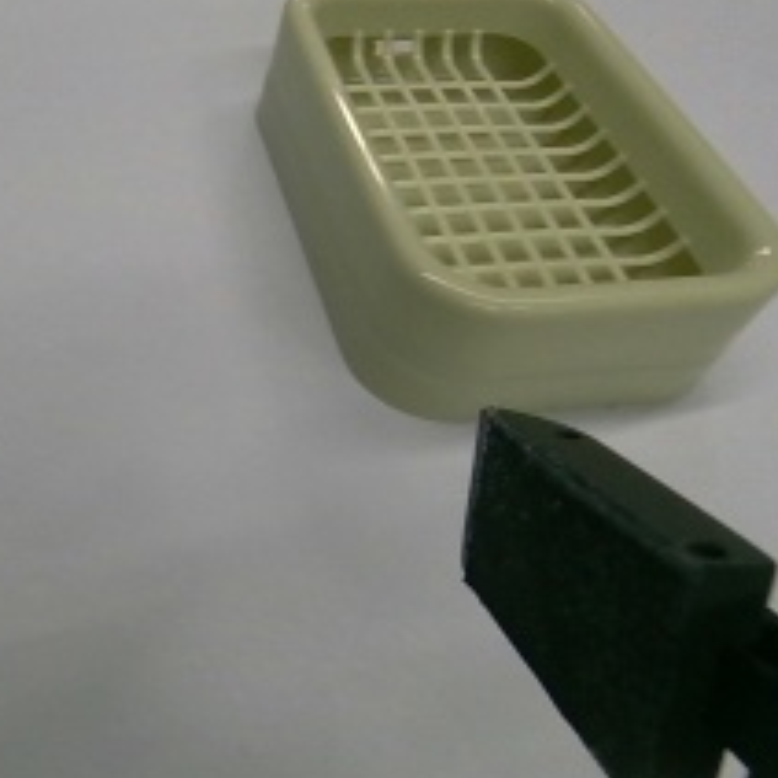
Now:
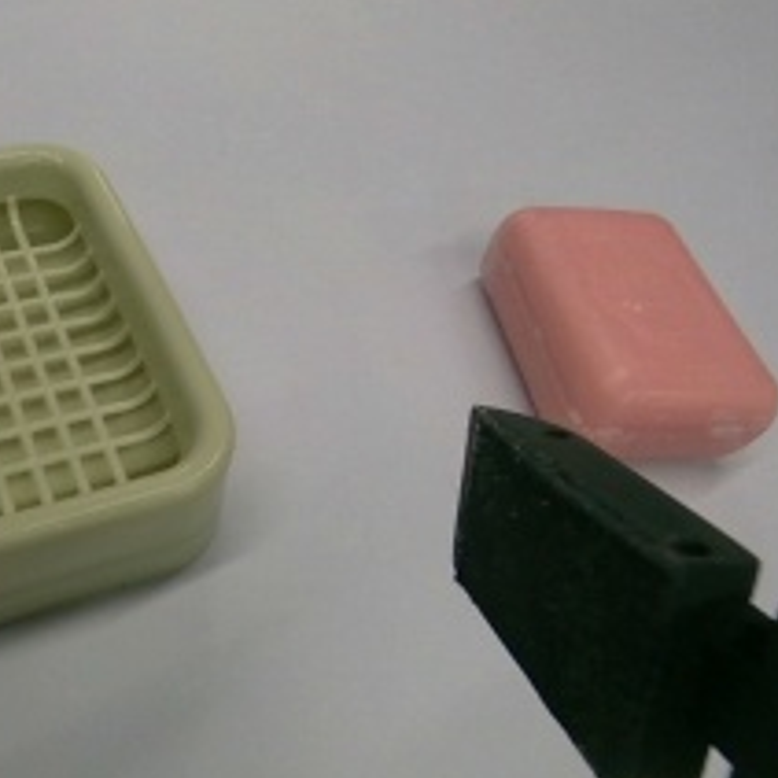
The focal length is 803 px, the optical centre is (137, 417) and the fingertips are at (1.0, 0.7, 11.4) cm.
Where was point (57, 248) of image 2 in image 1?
[524, 85]
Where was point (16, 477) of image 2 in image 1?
[522, 273]
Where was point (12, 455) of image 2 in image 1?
[511, 257]
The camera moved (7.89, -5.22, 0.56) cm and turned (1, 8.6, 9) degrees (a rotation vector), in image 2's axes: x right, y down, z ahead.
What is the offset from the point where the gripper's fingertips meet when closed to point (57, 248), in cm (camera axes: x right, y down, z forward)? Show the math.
In image 1: (524, 85)
Lens distortion: small
Corrected for the turn = (524, 85) rotated by (-1, -8.6, -9) degrees = (332, 74)
Disparity in x = 332 - 57 = 275 px
Pixels from centre = 332 - 137 = 195 px
Depth = (focal length * move right - pixels from centre * move ahead) / disparity = (803 * 7.89 - 195 * 0.56) / 275 = (6335.67 - 109.2) / 275 = 6226.47 / 275 = 22.6 cm
Right of the camera = (x - centre x) * depth / focal length = (57 - 137) * 22.6 / 803 = -2.3 cm
Down from the camera = (y - centre y) * depth / focal length = (248 - 417) * 22.6 / 803 = -4.8 cm
Offset = (right, down, depth) - fingertips = (-2.3, -4.8, 22.6) - (1.0, 0.7, 11.4) = (-3.3, -5.5, 11.2) cm
Between the fingers? no
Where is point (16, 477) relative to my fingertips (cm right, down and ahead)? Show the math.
In image 1: (522, 273)
Lens distortion: small
Corrected for the turn = (522, 273) rotated by (-1, -8.6, -9) degrees = (358, 249)
Disparity in x = 358 - 16 = 342 px
Pixels from centre = 358 - 137 = 221 px
Depth = (focal length * move right - pixels from centre * move ahead) / disparity = (803 * 7.89 - 221 * 0.56) / 342 = (6335.67 - 123.76) / 342 = 6211.91 / 342 = 18.2 cm
Right of the camera = (x - centre x) * depth / focal length = (16 - 137) * 18.2 / 803 = -2.7 cm
Down from the camera = (y - centre y) * depth / focal length = (477 - 417) * 18.2 / 803 = 1.4 cm
Offset = (right, down, depth) - fingertips = (-2.7, 1.4, 18.2) - (1.0, 0.7, 11.4) = (-3.7, 0.7, 6.8) cm
Between the fingers? no
